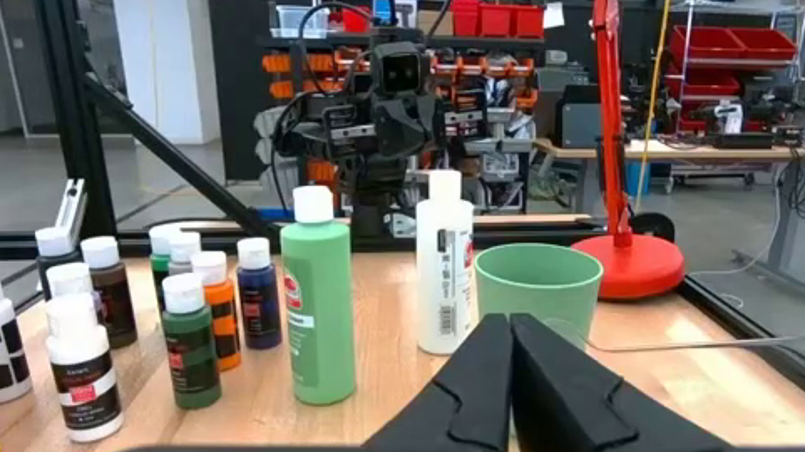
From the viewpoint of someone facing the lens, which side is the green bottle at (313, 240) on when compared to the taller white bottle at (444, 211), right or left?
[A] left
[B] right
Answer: B
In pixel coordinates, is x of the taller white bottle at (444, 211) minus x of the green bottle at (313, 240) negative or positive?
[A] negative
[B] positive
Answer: B
